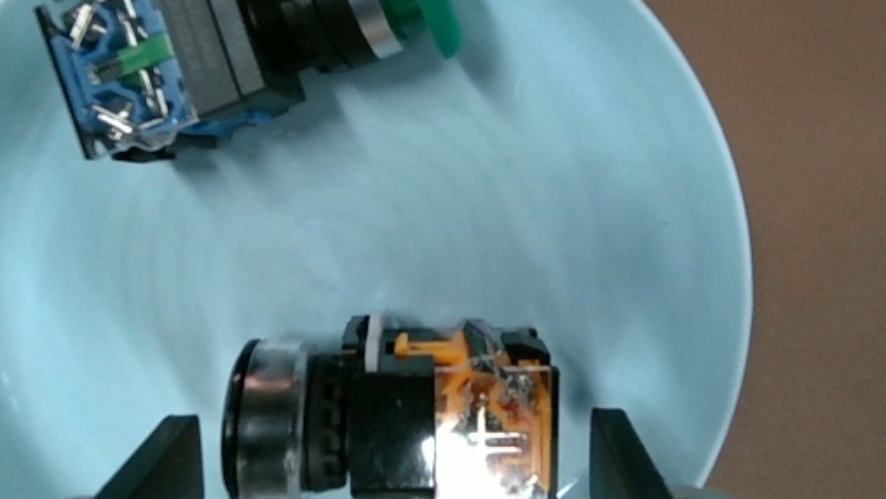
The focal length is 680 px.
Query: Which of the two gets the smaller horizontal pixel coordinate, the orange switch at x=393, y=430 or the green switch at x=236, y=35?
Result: the green switch
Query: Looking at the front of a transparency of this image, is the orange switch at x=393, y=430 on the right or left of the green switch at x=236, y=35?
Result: right
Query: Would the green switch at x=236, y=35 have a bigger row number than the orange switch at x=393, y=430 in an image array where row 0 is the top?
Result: no
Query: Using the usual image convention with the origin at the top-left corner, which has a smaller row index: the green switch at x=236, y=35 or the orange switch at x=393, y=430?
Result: the green switch
